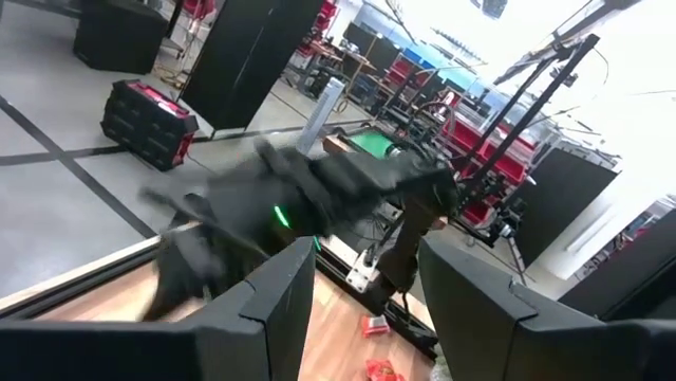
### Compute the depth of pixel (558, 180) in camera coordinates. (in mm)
4448 millimeters

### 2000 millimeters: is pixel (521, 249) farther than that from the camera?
Yep

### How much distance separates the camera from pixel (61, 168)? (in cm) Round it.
184 centimeters

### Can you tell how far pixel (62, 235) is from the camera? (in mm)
1517 millimeters

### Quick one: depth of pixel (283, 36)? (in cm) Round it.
297 centimeters

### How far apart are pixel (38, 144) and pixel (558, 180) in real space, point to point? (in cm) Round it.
521 centimeters

